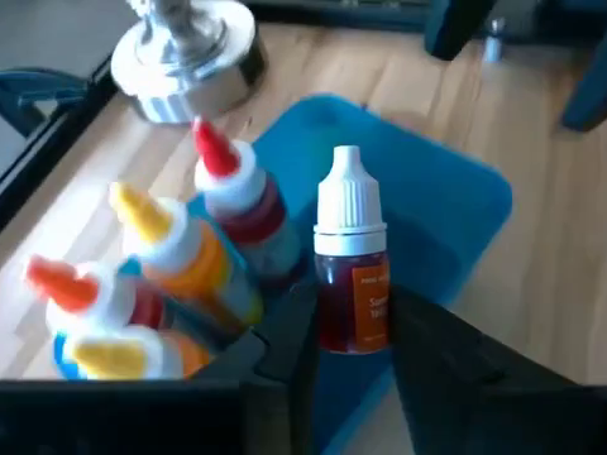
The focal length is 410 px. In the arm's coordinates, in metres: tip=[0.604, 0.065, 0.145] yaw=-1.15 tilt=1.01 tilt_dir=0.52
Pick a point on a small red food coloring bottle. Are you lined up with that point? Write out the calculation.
Small red food coloring bottle: pixel (352, 271)
Going straight down, the gripper lands at: (360, 301)
Offset right in the image ≈ -0.001 m
Offset up in the image ≈ -0.001 m
Image right, in the arm's axes = (cos(yaw), sin(yaw)) = (cos(-1.15), sin(-1.15)) = (0.408, -0.913)
Image up, in the arm's axes = (-sin(yaw), cos(yaw)) = (0.913, 0.408)
Move = offset right × image right + offset up × image up = -0.001 × (0.408, -0.913) + (-0.001) × (0.913, 0.408) = (-0.001, 0.001) m
Goal = tip + move = (0.604, 0.065) + (-0.001, 0.001) = (0.603, 0.066) m
Distance to move = √((-0.001)² + 0.001²) = 0.001 m
Lined up (within 0.02 m)? 0.001 < 0.02, so yes
